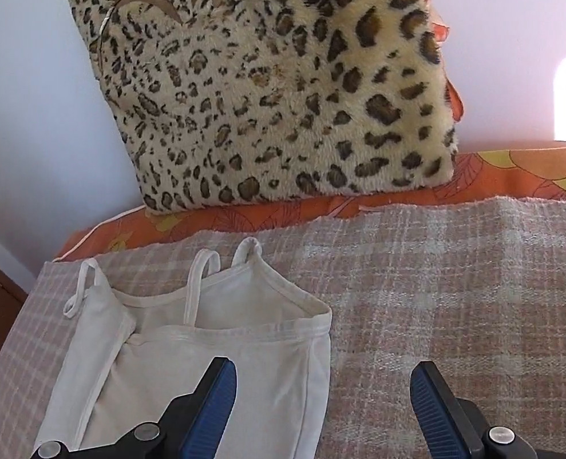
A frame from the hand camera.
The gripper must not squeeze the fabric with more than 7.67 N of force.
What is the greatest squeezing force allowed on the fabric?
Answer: 7.67 N
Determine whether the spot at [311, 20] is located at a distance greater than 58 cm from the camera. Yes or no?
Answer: No.
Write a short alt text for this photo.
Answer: A robot gripper reaches over a cream strappy top lying on a plaid cover, with a spotted furry item behind it.
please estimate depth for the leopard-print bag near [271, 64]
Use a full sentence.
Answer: The scene depth at the leopard-print bag near [271, 64] is 27.7 cm.
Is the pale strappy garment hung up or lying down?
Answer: It is lying down, spread out on the surface.
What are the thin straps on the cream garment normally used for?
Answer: They go over the shoulders to hold the garment up when it is worn.
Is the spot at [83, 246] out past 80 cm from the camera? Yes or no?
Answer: No.
